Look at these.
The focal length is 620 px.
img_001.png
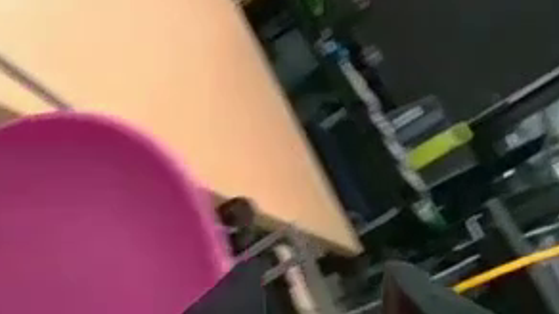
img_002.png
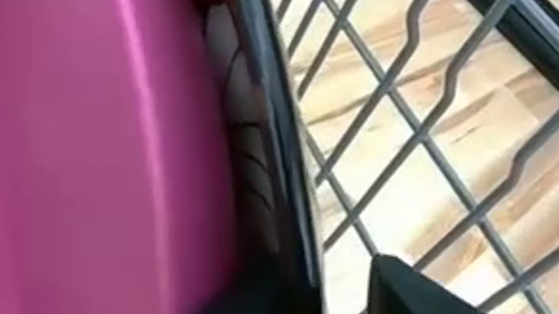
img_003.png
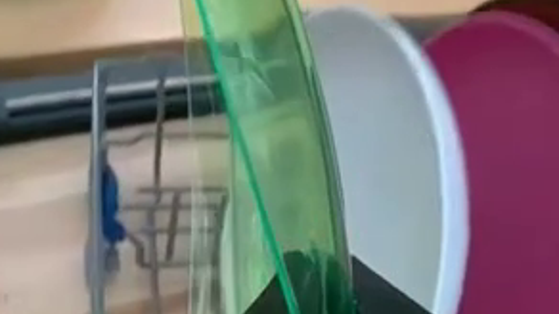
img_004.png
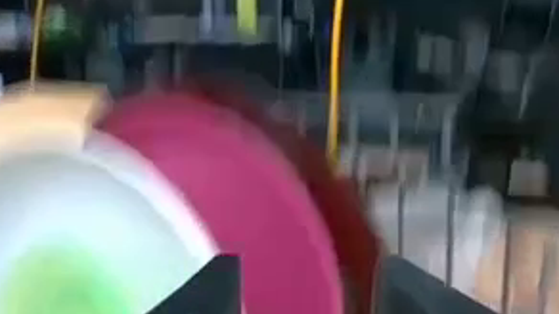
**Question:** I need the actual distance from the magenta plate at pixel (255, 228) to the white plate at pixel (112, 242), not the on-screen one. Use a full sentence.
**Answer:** The actual distance between the magenta plate at pixel (255, 228) and the white plate at pixel (112, 242) is close to 7 centimeters.

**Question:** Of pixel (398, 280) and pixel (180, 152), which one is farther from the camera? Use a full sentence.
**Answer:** In terms of distance to the camera, between pixel (180, 152) and pixel (398, 280) the larger belongs to pixel (180, 152).

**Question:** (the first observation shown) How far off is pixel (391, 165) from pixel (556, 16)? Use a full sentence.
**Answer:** The actual distance between pixel (556, 16) and pixel (391, 165) is close to 138 centimeters.

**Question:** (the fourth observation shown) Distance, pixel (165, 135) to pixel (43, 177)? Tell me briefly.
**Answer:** The Euclidean distance from pixel (165, 135) to pixel (43, 177) measures 6 centimeters.

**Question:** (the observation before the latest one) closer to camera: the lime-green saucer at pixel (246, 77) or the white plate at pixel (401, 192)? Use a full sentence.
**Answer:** Looking at the lime-green saucer at pixel (246, 77) and the white plate at pixel (401, 192), what sits nearer the lens is the lime-green saucer.

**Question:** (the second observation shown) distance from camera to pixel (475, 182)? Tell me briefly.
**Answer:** The z-distance from the camera to pixel (475, 182) is 45 centimeters.

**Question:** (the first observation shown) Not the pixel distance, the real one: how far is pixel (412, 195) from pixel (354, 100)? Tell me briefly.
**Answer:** Going straight from pixel (412, 195) to pixel (354, 100) covers 40 centimeters.

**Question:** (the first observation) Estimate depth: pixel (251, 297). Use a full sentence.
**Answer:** Seen from the camera, pixel (251, 297) lies at a depth of 9 centimeters.

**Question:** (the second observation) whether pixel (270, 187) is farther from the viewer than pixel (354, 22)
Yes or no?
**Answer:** no

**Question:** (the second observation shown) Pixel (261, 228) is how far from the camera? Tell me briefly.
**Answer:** The depth of pixel (261, 228) is 9 centimeters.

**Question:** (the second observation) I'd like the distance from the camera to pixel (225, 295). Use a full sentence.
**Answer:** From where the picture was taken, pixel (225, 295) is about 9 centimeters away.

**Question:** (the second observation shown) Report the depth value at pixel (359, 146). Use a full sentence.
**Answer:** From the look of it, pixel (359, 146) is 42 centimeters from the camera.

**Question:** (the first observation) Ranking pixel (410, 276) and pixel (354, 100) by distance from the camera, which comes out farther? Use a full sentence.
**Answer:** Measured from the camera, the farther of pixel (410, 276) and pixel (354, 100) is pixel (354, 100).

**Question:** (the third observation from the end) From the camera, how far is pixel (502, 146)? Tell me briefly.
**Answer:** The camera's distance to pixel (502, 146) comes out to 49 centimeters.

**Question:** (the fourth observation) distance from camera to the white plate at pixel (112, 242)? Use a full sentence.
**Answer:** Relative to the camera, the white plate at pixel (112, 242) sits at a depth of 27 centimeters.

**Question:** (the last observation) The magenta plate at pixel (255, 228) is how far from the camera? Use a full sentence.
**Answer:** The distance from the camera to the magenta plate at pixel (255, 228) is 29 centimeters.

